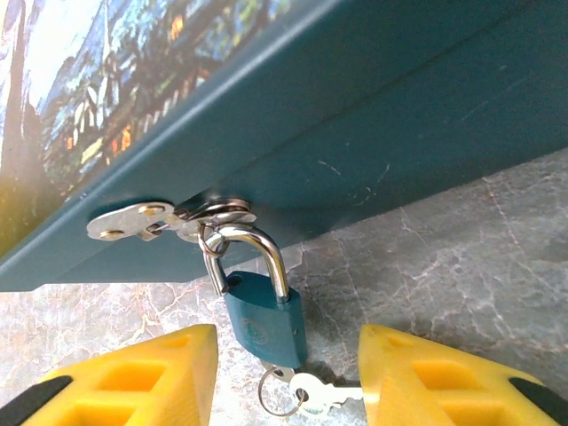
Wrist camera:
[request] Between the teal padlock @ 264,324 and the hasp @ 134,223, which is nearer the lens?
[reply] The hasp.
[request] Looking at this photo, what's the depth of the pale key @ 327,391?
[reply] 4.2 inches.
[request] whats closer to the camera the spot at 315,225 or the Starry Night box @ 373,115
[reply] The Starry Night box @ 373,115.
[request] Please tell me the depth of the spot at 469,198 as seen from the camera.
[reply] 3.5 inches.
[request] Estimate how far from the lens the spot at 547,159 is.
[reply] 3.1 inches.
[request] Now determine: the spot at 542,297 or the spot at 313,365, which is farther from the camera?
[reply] The spot at 313,365.
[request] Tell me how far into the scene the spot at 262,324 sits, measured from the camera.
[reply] 3.8 inches.
